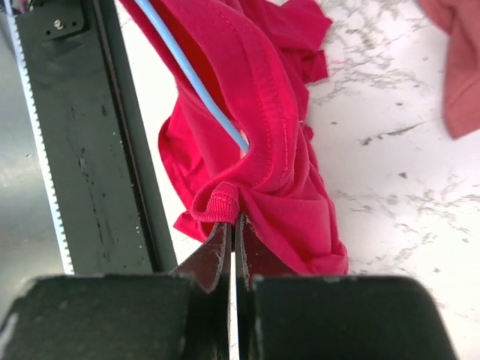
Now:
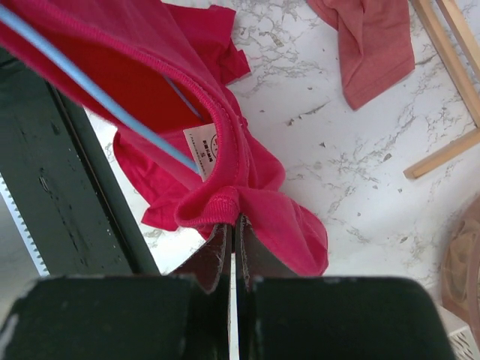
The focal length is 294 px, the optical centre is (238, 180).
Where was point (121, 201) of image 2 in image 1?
[157, 198]
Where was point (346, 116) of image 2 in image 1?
[441, 145]
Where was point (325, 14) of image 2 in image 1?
[437, 14]
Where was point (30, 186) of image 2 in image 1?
[69, 165]
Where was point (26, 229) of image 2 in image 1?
[58, 210]
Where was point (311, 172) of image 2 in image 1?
[382, 206]
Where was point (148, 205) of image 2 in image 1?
[184, 210]
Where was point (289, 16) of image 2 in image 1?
[387, 13]
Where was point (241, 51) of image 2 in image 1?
[321, 51]
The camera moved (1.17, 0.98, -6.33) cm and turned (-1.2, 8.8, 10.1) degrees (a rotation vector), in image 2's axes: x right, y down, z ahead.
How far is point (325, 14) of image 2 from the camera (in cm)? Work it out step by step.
In image 1: (437, 14)
Lens distortion: small
Without the rotation = (437, 14) rotated by (1.2, -8.8, -10.1) degrees = (350, -7)
Disparity in x = 350 - 325 = 25 px
Pixels from centre = 350 - 238 = 112 px
Depth = (focal length · move right - pixels from centre · move ahead) / disparity = (294 · 1.17 - 112 · (-6.33)) / 25 = (343.98 - (-708.96)) / 25 = 1052.94 / 25 = 42.1 cm
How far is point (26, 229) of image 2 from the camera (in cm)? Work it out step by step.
In image 1: (58, 210)
Lens distortion: small
Without the rotation = (58, 210) rotated by (1.2, -8.8, -10.1) degrees = (-1, 246)
Disparity in x = -1 - 26 = -27 px
Pixels from centre = -1 - 238 = -239 px
Depth = (focal length · move right - pixels from centre · move ahead) / disparity = (294 · 1.17 - (-239) · (-6.33)) / (-27) = (343.98 - 1512.87) / (-27) = -1168.89 / (-27) = 43.3 cm
